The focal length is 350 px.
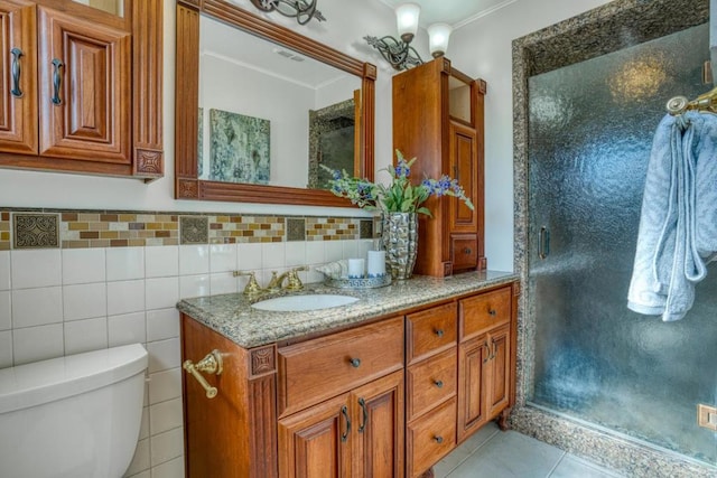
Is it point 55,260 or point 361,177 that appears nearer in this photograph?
point 55,260

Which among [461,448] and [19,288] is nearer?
[19,288]

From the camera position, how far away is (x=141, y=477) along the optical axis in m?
1.24

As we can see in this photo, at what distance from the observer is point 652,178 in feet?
3.91

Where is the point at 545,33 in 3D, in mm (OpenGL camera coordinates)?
(1009, 1115, -1919)

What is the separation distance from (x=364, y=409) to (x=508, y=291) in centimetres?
114

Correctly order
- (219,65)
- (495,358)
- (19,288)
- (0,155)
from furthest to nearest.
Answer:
(495,358), (219,65), (19,288), (0,155)

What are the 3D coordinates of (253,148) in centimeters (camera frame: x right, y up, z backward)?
(-45, 39, -152)

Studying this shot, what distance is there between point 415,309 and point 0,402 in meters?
1.18

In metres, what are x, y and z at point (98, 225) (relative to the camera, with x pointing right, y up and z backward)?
(-0.85, 0.04, -1.16)

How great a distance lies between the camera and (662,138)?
1.15 m

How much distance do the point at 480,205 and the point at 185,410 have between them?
6.02 ft

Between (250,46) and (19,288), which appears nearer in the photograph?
(19,288)

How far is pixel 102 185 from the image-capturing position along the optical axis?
1166 millimetres

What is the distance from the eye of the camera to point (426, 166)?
196 centimetres

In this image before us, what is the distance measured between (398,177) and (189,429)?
1.41 metres

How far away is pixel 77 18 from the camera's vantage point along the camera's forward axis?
0.93 m

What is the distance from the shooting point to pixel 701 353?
1.58m

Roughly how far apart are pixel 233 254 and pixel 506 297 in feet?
4.68

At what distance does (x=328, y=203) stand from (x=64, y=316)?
1112mm

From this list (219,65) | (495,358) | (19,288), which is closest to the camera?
(19,288)

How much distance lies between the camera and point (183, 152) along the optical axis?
1.32 m

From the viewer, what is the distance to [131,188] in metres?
1.22
